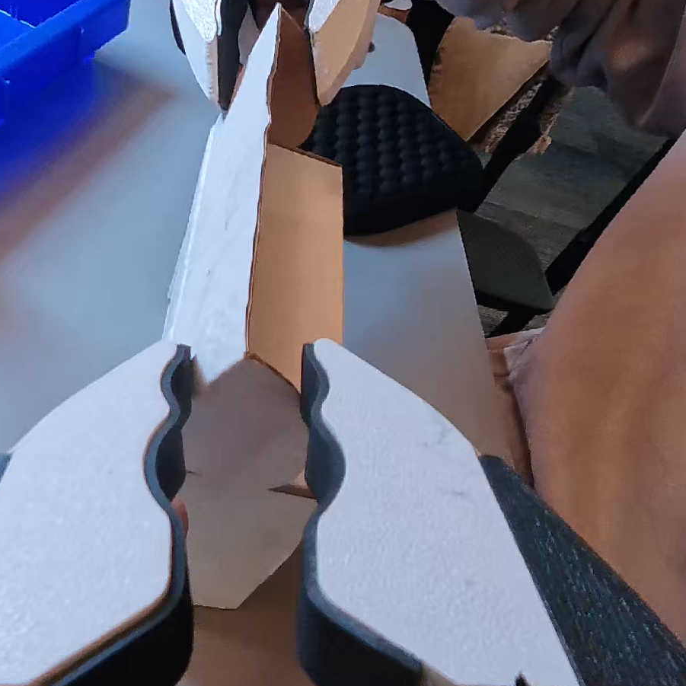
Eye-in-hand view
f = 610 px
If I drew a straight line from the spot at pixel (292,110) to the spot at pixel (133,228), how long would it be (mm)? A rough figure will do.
163 millimetres.
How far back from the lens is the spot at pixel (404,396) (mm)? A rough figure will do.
110 millimetres.
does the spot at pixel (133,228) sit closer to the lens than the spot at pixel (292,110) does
Nope.
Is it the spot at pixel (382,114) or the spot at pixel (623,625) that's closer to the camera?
The spot at pixel (623,625).
